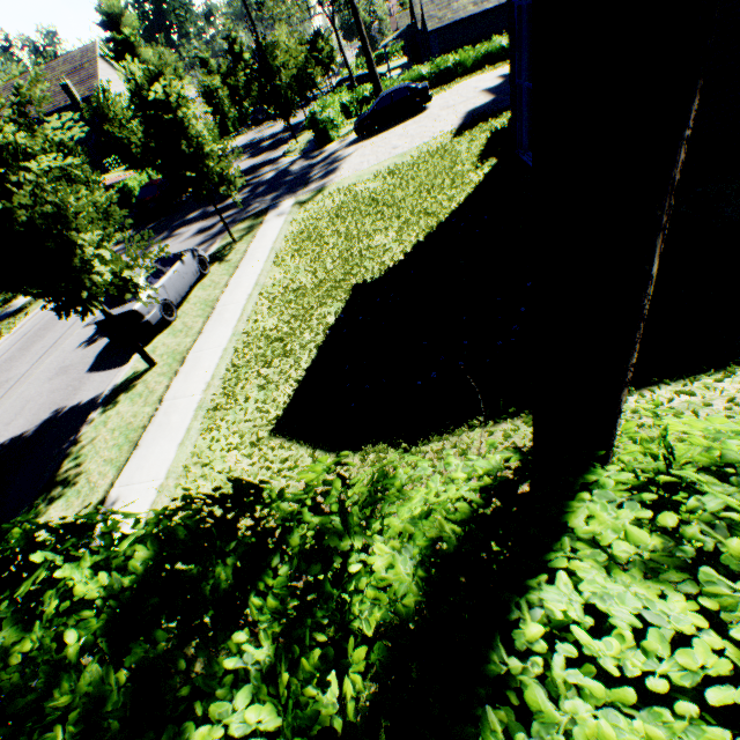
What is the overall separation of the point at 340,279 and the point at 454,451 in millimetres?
7043

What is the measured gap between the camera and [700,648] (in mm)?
1428

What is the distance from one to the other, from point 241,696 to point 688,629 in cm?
194

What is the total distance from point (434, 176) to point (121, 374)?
1223cm

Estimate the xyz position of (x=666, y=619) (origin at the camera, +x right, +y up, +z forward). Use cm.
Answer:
(122, -103, 153)

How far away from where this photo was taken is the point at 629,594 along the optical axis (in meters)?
1.55

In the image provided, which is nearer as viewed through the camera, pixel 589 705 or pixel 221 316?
pixel 589 705

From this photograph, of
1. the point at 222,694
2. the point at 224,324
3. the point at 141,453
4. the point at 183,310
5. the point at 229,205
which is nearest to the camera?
the point at 222,694

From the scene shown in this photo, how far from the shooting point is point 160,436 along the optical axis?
7953 mm

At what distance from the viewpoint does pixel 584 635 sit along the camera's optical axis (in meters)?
1.43

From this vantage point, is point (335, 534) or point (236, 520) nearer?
point (335, 534)

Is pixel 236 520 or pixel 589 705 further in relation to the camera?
pixel 236 520

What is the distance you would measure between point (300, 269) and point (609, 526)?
1184cm

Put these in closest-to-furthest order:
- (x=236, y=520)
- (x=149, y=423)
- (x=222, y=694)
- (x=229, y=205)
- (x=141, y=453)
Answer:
(x=222, y=694)
(x=236, y=520)
(x=141, y=453)
(x=149, y=423)
(x=229, y=205)

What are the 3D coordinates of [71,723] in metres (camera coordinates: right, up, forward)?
(-1.40, -1.66, 1.74)

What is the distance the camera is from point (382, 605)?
6.47 ft

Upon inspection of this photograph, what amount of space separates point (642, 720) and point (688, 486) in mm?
1141

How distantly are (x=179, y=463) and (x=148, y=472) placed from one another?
0.66 metres

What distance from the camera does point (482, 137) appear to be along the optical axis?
14312 millimetres

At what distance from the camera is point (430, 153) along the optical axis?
627 inches

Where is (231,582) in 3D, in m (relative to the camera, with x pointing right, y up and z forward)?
(-0.82, -1.26, 2.20)

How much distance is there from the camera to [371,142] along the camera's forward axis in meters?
21.1

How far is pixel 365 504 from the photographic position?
240 centimetres
